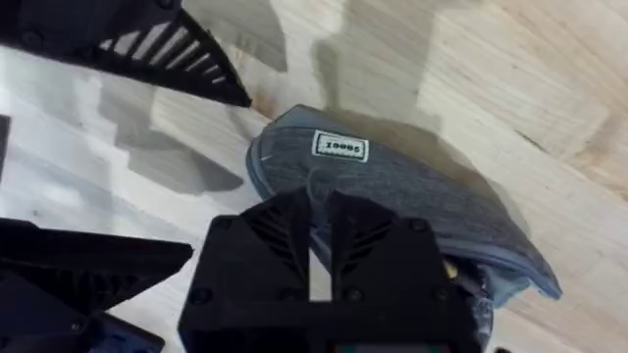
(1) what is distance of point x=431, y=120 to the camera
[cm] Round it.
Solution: 27 centimeters
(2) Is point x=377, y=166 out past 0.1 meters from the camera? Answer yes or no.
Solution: Yes
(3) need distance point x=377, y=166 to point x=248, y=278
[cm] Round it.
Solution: 14 centimeters
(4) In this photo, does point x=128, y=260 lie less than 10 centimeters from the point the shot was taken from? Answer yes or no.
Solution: No
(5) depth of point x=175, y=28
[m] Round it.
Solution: 0.14 meters
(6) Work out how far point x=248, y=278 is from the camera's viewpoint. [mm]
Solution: 110 millimeters
